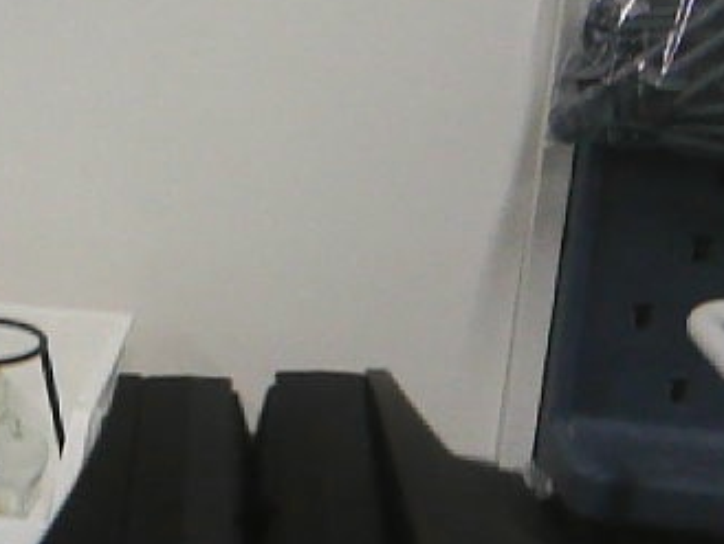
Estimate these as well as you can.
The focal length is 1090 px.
| the point at (494, 525) distance from viewpoint | 9.4 centimeters |
| measured depth of the point at (324, 448) | 10.5 centimeters |
| range the point at (494, 525) to the point at (192, 106) | 75.1 centimeters |
| sensor-to-point at (362, 51) distance | 81.2 centimeters |
| measured depth of the point at (659, 75) | 73.2 centimeters |
| distance the point at (659, 75) to the point at (538, 84) | 11.2 centimeters |
| the point at (538, 84) distance from lens | 82.5 centimeters |
